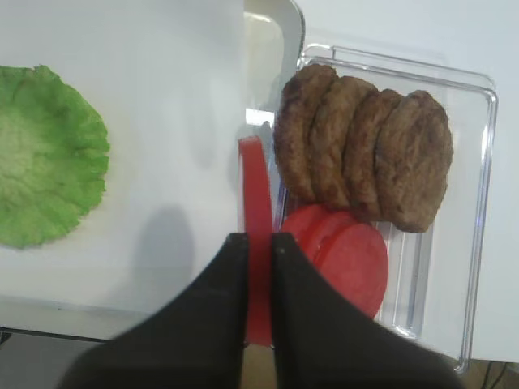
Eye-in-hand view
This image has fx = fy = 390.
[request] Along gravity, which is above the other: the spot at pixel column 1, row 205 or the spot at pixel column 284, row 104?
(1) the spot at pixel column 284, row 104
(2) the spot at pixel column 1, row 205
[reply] 1
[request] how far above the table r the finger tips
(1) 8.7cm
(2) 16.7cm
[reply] 2
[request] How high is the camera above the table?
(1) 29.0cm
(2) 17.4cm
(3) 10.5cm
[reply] 1
